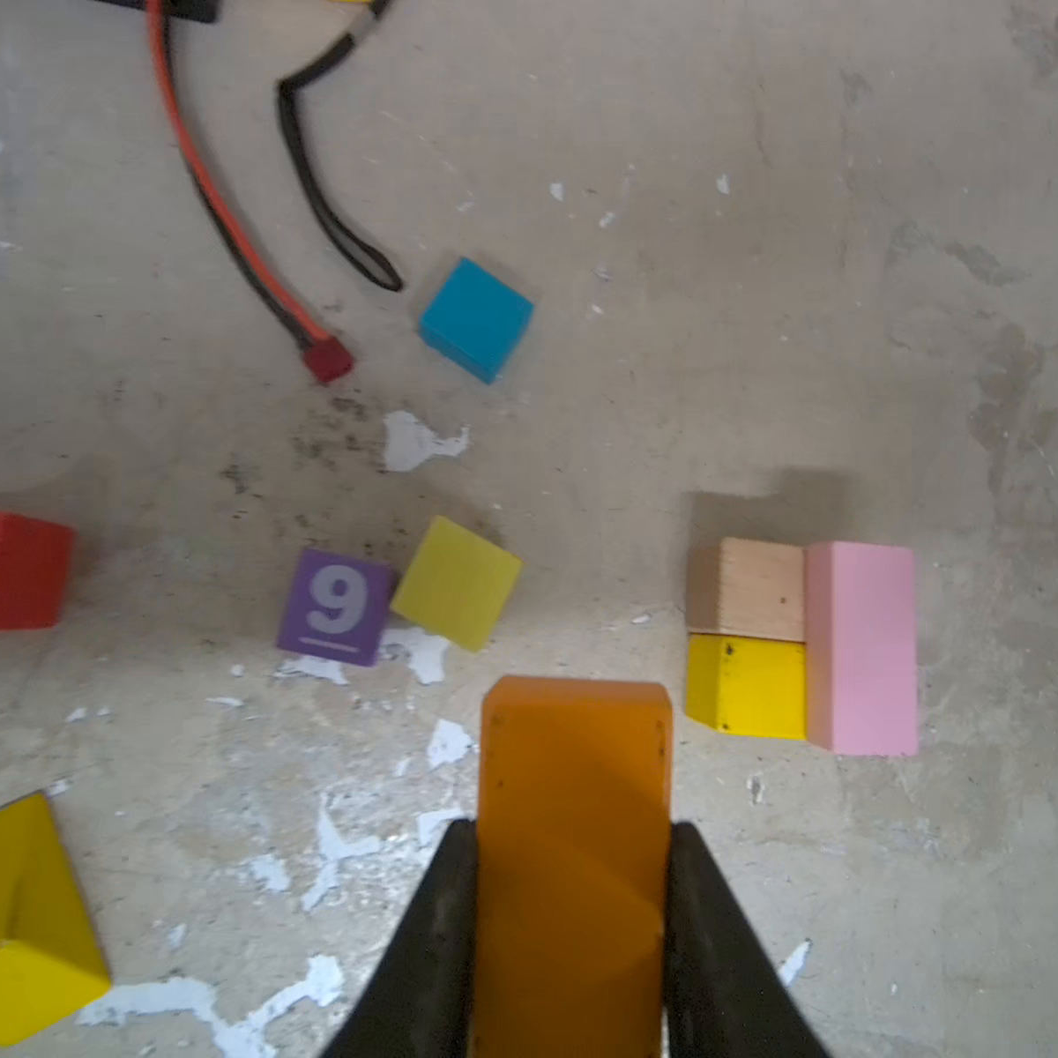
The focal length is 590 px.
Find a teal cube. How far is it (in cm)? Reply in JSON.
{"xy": [477, 318], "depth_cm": 20.6}
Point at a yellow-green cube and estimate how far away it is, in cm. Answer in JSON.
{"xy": [457, 583], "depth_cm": 17.7}
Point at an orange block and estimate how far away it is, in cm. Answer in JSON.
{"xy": [574, 778], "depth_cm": 8.7}
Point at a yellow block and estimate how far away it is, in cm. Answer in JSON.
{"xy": [746, 686], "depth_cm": 19.0}
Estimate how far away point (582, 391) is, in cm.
22.5
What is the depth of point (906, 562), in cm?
18.9
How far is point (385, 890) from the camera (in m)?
0.19
